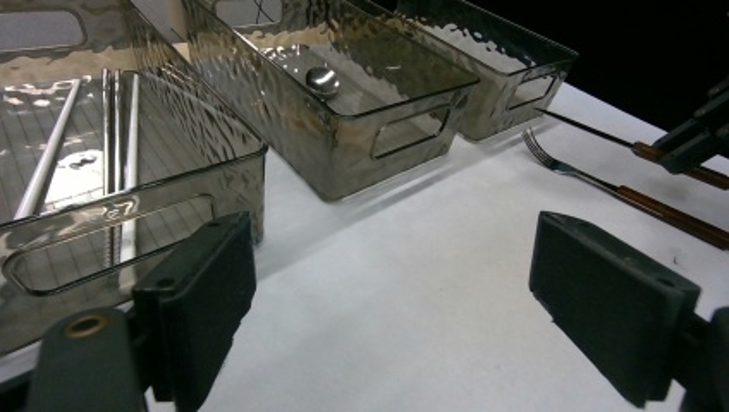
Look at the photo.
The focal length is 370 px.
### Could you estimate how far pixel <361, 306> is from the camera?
22.8 centimeters

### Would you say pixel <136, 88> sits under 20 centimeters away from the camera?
nope

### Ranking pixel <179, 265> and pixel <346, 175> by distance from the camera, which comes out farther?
pixel <346, 175>

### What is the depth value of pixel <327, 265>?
24.5 centimeters

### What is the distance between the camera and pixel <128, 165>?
26.8 centimeters

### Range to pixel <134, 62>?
35.8 centimeters

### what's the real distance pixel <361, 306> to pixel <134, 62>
32.5 centimeters

